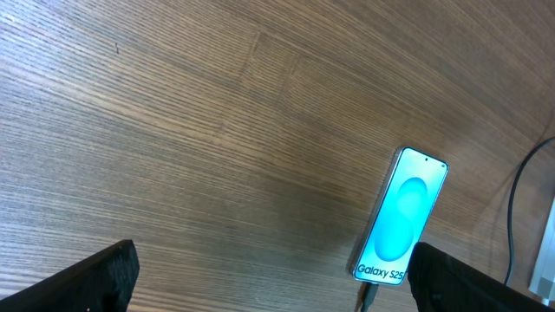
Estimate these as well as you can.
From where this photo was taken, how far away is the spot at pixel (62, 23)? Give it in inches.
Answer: about 7 in
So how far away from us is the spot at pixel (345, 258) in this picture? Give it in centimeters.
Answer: about 29 cm
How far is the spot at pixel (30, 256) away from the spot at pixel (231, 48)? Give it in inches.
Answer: about 8 in
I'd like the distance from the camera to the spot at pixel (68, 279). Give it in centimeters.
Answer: about 7 cm
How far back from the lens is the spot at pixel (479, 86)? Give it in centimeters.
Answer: about 31 cm
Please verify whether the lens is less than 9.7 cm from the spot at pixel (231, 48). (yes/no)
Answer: no
